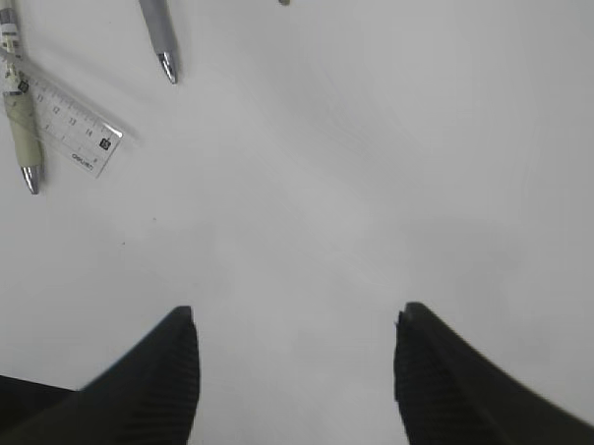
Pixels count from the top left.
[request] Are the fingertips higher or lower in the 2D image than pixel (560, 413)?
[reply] higher
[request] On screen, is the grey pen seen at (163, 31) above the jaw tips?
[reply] yes
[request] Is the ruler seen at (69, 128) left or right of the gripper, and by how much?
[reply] left: 0.115 m
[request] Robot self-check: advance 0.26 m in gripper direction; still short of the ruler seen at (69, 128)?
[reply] no
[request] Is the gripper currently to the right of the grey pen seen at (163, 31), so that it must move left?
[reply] yes
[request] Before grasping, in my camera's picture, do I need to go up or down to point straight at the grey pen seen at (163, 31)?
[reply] up
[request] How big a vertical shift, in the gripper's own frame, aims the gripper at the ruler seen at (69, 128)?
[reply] up: 0.011 m
